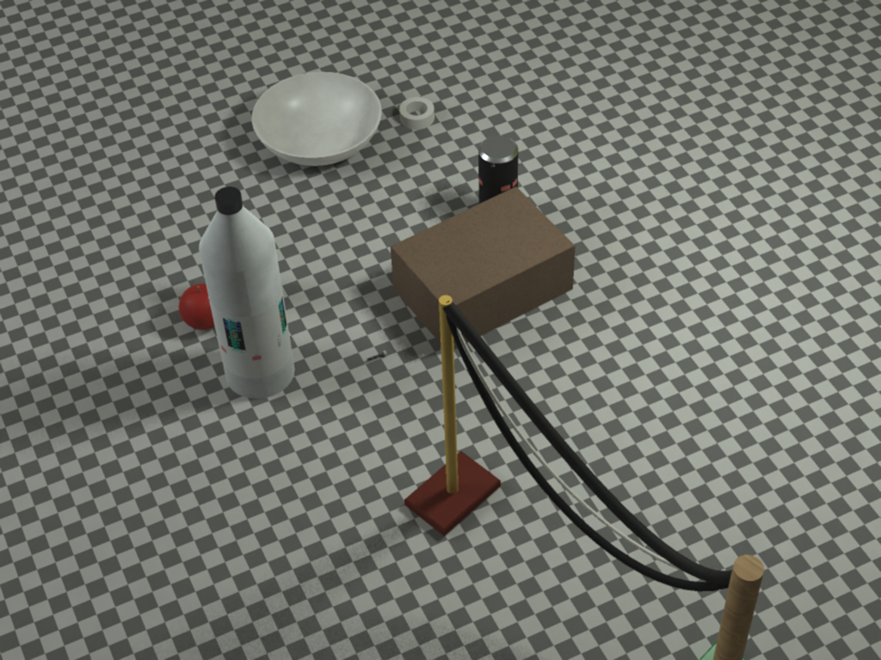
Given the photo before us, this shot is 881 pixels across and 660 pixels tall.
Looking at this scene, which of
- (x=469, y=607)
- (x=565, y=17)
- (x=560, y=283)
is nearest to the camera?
(x=469, y=607)

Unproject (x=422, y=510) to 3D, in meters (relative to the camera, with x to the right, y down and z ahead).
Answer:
(-0.022, 0.211, 1.787)

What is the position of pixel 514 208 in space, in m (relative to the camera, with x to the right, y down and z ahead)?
(0.097, -0.160, 2.014)

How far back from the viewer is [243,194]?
2167mm

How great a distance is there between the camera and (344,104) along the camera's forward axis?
7.419 feet

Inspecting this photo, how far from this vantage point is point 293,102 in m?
2.261

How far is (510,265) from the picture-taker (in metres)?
1.946

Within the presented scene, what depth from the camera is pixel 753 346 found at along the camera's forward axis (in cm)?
195.6

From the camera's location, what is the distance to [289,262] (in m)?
2.077

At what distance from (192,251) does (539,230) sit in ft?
1.582

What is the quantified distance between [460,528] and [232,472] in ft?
0.945

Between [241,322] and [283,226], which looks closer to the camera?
[241,322]

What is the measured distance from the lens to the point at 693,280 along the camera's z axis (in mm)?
2035

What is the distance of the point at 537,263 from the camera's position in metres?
1.948

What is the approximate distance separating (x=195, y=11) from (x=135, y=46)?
12.1 cm

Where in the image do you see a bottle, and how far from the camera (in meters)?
(246, 299), 1.784 meters

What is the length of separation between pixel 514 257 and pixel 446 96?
1.423 ft

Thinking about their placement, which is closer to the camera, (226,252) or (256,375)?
(226,252)
